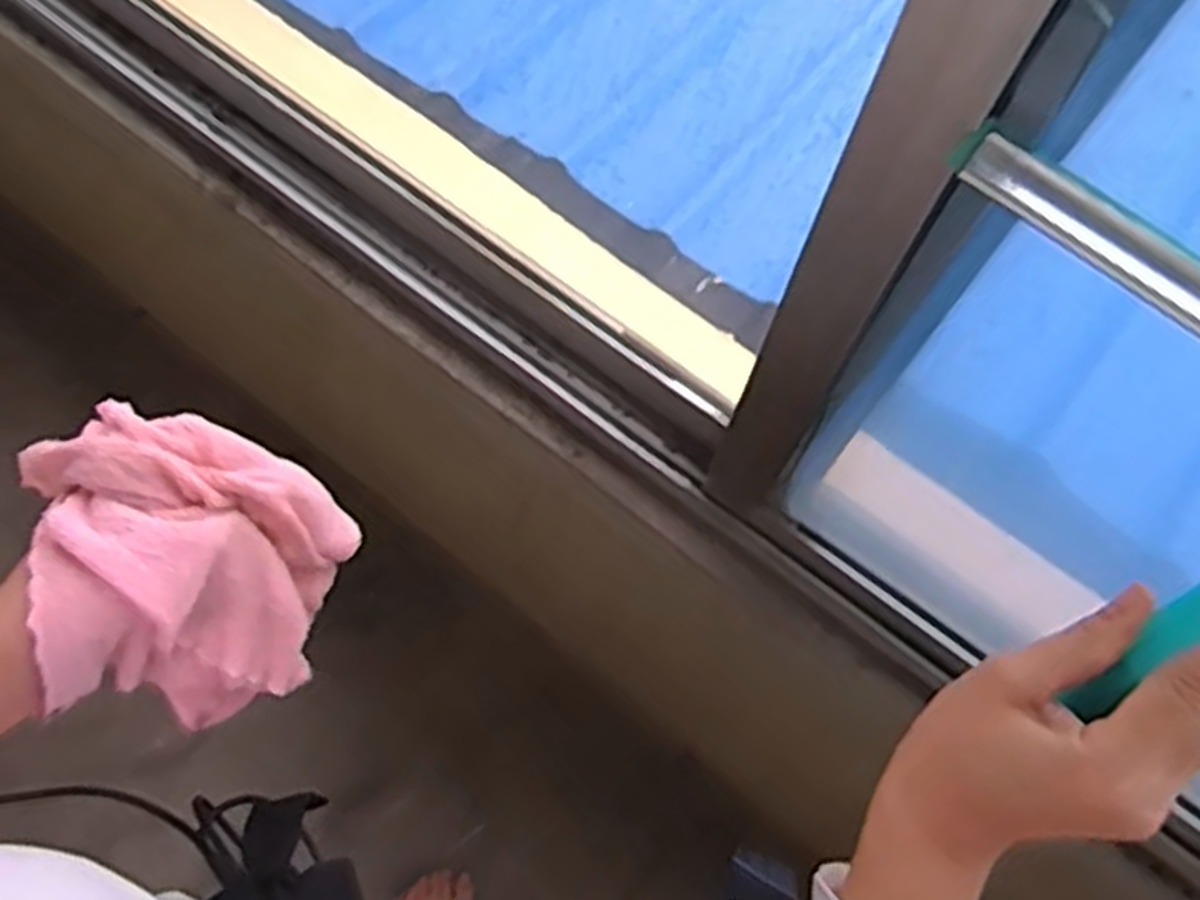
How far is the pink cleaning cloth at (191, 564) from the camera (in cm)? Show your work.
Opposite edges: (27, 551), (356, 551)
Physical size ≈ 15.3 cm
Apparent size = 356 − 27 = 329 px
Focal length ≈ 1010 px
Distance from the camera = focal length × physical size / apparent size = 1010 × 15.3 / 329 = 47.0 cm
